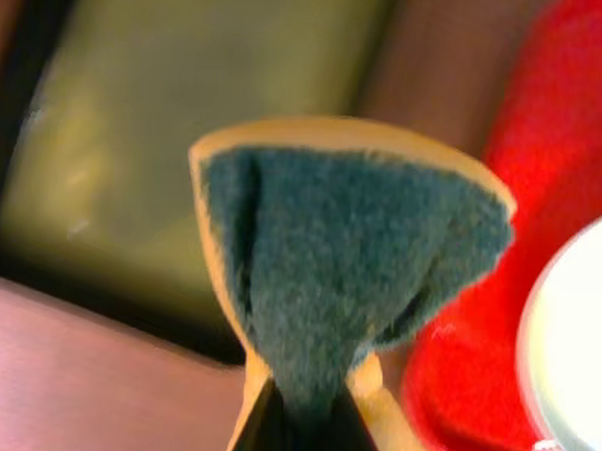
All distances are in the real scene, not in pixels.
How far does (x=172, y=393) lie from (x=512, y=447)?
21.5cm

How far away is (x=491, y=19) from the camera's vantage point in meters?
0.298

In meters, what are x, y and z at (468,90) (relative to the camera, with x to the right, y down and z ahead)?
(0.103, -0.083, 0.300)

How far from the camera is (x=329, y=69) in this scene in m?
0.296

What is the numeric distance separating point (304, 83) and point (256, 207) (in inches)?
9.08

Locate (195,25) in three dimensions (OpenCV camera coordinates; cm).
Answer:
(-6.2, -11.9, 29.5)

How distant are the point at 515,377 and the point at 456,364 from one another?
3.9 centimetres

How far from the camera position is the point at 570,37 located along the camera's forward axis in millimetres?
296

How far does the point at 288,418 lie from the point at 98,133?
266 mm

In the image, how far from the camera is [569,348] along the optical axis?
303 mm

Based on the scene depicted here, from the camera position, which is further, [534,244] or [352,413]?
[534,244]

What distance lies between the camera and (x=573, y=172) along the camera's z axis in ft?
0.981

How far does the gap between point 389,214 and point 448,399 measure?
0.262 m

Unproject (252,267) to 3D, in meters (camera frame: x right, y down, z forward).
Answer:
(-0.008, 0.007, 0.081)

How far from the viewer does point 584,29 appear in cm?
29.5

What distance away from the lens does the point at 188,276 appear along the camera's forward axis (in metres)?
0.301

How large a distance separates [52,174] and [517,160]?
0.280 meters

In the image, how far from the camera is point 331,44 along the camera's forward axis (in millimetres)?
295

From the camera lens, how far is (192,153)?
0.297 m

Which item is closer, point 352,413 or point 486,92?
point 352,413

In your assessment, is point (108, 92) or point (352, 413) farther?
point (108, 92)
